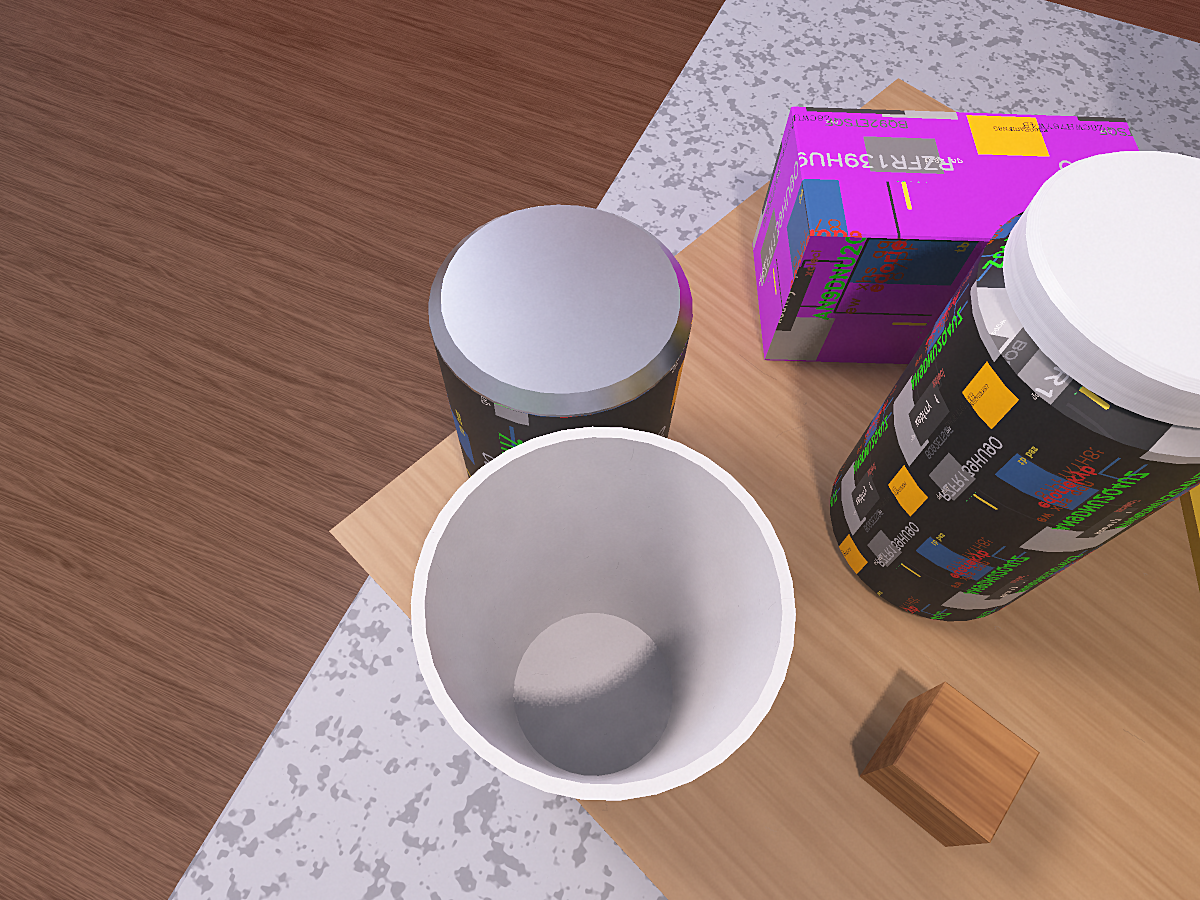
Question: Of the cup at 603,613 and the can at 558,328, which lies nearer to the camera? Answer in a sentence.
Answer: From the camera's viewpoint, the closer of the cup at 603,613 and the can at 558,328 is the can.

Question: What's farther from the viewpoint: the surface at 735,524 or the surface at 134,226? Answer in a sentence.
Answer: Between the surface at 735,524 and the surface at 134,226, the one lying at greater depth is the surface at 134,226.

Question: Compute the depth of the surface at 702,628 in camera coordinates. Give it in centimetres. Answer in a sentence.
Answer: The surface at 702,628 sits 23.8 centimetres from the camera.

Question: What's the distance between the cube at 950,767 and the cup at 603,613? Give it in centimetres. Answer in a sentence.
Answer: From the cube at 950,767 to the cup at 603,613 it is 11.9 centimetres.

